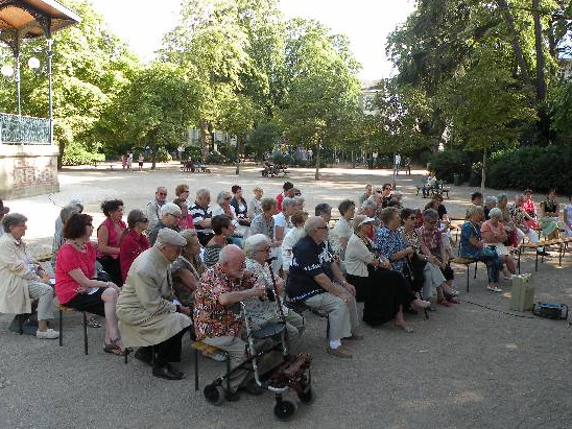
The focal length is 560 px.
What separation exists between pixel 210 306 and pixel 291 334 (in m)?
0.93

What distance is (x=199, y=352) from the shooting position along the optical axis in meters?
6.05

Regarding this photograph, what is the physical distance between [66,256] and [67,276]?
0.21 metres

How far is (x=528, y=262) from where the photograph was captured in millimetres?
11140

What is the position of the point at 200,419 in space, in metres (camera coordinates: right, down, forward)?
(-0.70, 1.68, 4.57)

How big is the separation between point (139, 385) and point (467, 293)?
5.48 meters

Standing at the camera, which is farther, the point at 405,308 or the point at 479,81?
the point at 479,81

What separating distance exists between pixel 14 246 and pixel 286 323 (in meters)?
3.21

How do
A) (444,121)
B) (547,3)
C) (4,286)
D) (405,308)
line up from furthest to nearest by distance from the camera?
(444,121)
(547,3)
(405,308)
(4,286)

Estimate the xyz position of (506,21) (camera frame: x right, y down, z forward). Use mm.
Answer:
(10690, -9343, 27115)

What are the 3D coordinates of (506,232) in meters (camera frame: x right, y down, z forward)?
(3.97, 0.32, 9.97)

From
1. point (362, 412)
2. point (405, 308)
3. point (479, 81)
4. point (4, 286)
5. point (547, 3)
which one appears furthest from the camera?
point (547, 3)

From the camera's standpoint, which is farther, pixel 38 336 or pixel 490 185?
pixel 490 185

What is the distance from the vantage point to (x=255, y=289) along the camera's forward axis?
4.99m

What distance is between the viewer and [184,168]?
42.6 meters

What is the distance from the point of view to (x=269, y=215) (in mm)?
8866

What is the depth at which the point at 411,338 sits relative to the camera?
6563 millimetres

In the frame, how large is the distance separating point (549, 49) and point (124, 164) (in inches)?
1211

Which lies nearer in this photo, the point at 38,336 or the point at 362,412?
the point at 362,412

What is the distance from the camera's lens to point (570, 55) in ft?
108

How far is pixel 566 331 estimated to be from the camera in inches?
271

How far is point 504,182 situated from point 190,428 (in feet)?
84.6

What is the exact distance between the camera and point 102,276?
676 cm
